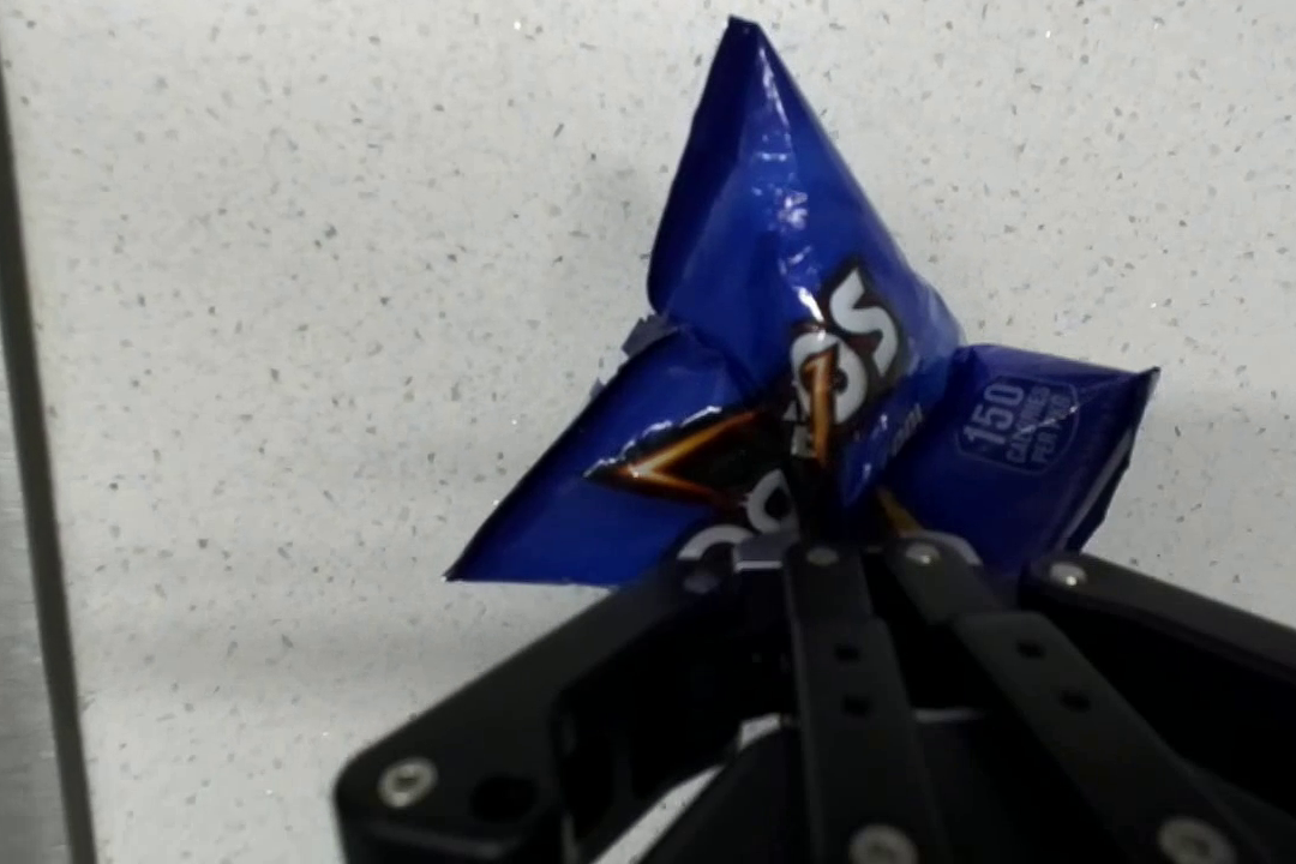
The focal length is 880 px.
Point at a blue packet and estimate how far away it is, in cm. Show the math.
Pixel: (1006, 472)
Edge pixels: (942, 402), (1111, 496)
Size in pixels = √((1111 − 942)² + (496 − 402)²) = 193 px
Physical size ≈ 3.3 cm
Distance = focal length × physical size ÷ size in pixels = 880 × 3.3 ÷ 193 = 15.0 cm
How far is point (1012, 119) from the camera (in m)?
0.240
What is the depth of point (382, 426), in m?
0.243
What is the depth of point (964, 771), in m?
0.087
